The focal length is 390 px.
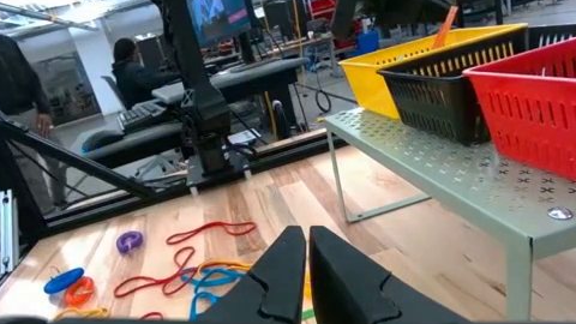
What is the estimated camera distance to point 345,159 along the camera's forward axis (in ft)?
2.378

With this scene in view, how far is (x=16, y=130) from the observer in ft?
2.167

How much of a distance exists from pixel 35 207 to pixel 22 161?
9.5 centimetres

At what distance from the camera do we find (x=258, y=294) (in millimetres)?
66

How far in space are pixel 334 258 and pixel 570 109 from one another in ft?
0.521

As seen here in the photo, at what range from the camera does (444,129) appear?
28.9 cm

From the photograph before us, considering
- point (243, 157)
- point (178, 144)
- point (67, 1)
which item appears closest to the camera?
point (243, 157)

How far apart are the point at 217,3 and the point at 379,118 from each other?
3.093 feet

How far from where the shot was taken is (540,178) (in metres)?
0.210

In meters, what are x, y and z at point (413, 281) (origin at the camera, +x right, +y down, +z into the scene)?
(0.118, 0.113, 0.368)

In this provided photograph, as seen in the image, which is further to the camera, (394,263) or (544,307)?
(394,263)

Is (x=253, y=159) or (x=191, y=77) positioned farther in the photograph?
(x=253, y=159)

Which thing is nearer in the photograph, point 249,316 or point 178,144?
point 249,316

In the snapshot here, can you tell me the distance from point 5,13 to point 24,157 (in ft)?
13.946

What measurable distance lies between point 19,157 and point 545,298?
0.834 m

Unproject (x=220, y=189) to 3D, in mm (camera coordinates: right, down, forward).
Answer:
(-130, 52, 740)

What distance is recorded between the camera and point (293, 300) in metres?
0.065

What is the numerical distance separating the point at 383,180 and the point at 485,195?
391mm

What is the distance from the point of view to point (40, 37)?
4.076 metres

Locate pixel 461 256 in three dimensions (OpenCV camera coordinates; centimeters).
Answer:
(17.0, 9.3, 38.6)

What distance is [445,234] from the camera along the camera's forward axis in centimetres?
42.7

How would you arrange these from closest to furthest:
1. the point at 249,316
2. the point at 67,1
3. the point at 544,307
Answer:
the point at 249,316
the point at 544,307
the point at 67,1

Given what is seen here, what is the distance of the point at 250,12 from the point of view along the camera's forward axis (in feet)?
3.594
